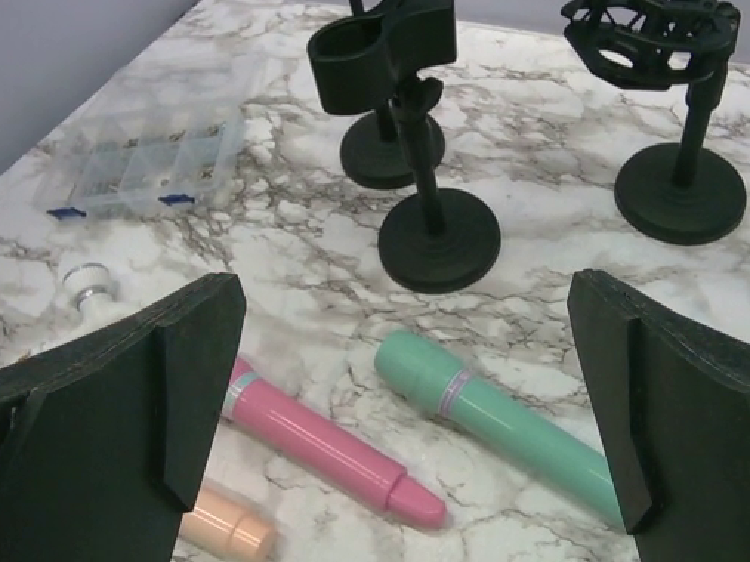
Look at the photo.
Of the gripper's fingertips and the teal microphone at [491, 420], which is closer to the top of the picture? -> The gripper's fingertips.
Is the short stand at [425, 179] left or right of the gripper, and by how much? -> Right by 0.005 metres.
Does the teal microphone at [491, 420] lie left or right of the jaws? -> Right.
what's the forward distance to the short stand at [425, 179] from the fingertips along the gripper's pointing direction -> 0.231 metres.
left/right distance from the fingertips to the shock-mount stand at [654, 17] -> Right by 0.144 metres.
